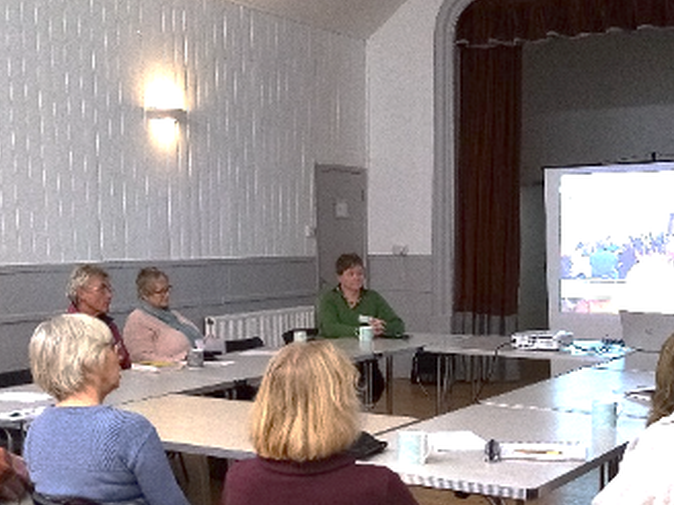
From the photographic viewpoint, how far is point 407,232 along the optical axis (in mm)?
9074

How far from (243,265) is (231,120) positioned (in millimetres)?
1092

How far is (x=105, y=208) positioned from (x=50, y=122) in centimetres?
67

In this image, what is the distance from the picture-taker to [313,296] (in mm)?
8673

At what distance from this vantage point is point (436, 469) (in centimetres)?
264

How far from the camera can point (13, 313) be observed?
6.15 metres

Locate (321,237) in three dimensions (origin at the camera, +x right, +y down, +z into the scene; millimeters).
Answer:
(-126, -124, 8728)

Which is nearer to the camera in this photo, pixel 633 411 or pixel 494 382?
pixel 633 411

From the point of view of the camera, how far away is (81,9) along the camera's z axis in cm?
661

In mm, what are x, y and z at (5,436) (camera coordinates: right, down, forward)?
(-1187, 662, 3705)

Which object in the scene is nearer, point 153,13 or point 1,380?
point 1,380

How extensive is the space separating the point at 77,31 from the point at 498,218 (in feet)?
12.5

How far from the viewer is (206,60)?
757 cm

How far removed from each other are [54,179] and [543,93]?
6134 mm

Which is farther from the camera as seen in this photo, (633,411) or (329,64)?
(329,64)

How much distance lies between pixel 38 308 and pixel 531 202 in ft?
18.9

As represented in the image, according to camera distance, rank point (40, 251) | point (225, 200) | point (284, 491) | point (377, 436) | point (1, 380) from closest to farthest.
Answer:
point (284, 491) < point (377, 436) < point (1, 380) < point (40, 251) < point (225, 200)

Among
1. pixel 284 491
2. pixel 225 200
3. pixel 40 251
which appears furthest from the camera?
pixel 225 200

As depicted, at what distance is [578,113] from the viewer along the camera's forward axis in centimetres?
1084

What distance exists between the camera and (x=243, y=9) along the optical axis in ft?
25.9

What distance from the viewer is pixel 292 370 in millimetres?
2185

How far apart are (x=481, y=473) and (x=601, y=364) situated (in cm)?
237

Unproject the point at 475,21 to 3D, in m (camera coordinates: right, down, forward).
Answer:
(1.15, -1.90, 8.62)
